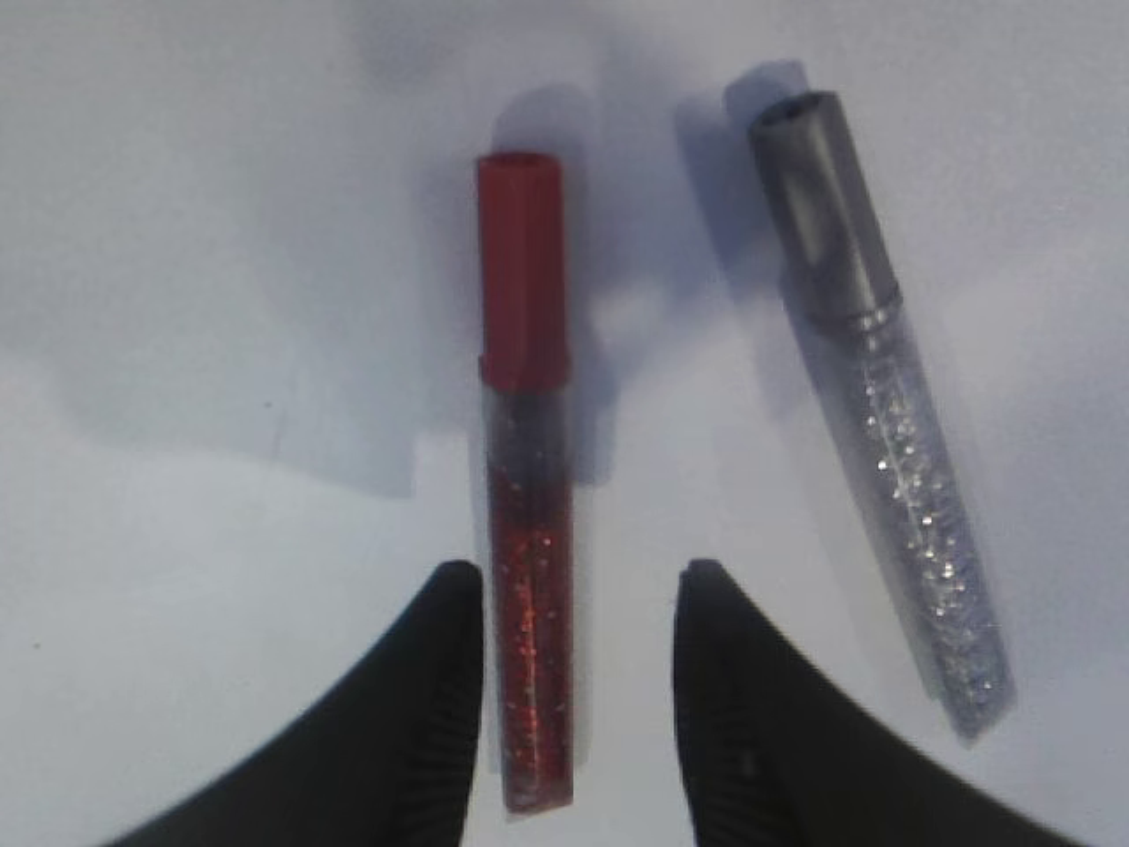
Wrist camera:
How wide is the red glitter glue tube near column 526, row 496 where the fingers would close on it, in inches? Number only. 0.5
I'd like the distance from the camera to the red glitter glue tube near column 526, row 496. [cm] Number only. 13.7
